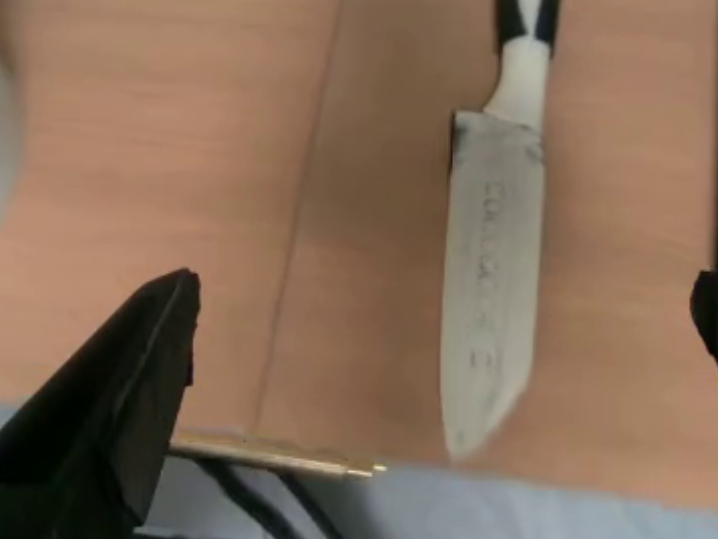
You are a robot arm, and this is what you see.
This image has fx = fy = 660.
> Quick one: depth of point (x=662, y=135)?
12.0 inches
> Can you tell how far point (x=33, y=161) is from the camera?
12.9 inches
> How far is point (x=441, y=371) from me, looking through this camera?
10.9 inches
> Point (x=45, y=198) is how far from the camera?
12.6 inches
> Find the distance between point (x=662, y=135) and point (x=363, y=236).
5.9 inches
